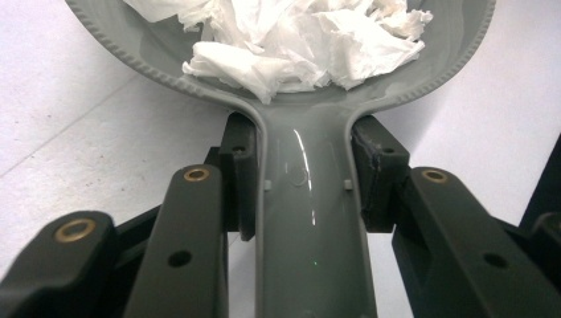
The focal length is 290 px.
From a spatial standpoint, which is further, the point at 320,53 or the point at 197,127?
the point at 197,127

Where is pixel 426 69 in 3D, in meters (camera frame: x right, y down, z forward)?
(0.056, -0.035, 0.110)

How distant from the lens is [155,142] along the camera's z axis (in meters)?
0.134

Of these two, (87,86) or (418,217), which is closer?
(418,217)

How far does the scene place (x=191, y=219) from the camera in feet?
0.201

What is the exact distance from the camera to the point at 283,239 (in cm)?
7.9

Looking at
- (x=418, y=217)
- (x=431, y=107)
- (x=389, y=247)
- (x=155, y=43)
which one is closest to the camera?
(x=418, y=217)

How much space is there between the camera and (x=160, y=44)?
0.114 meters

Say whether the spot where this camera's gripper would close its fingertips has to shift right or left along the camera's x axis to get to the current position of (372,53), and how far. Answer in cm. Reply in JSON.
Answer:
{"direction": "right", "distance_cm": 3.1}

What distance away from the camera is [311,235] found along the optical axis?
79 millimetres

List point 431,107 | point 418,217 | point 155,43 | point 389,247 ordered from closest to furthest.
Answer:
point 418,217
point 155,43
point 389,247
point 431,107

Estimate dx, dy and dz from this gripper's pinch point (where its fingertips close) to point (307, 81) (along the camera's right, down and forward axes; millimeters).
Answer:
(6, -26, 4)

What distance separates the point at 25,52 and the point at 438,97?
0.719 feet

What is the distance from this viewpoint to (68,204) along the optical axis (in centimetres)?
12.0

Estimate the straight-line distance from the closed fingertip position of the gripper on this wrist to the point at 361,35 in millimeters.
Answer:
52

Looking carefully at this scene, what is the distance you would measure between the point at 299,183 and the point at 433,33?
0.308ft

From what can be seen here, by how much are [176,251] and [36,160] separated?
11.3cm

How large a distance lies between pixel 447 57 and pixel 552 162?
0.378 feet

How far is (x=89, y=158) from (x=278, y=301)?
4.26 inches

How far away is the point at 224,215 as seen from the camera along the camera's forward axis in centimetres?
6.8

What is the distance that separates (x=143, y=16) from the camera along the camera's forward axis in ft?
0.375

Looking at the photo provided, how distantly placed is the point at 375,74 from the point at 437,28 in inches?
1.67

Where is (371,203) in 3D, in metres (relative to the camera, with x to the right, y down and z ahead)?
(0.025, 0.012, 0.081)

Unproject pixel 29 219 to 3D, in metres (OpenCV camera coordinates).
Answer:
(-0.102, 0.024, 0.116)

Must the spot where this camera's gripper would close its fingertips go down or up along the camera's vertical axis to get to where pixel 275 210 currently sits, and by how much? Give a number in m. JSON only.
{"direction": "down", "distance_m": 0.019}

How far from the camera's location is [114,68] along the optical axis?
14.4cm

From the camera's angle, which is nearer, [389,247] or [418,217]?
[418,217]
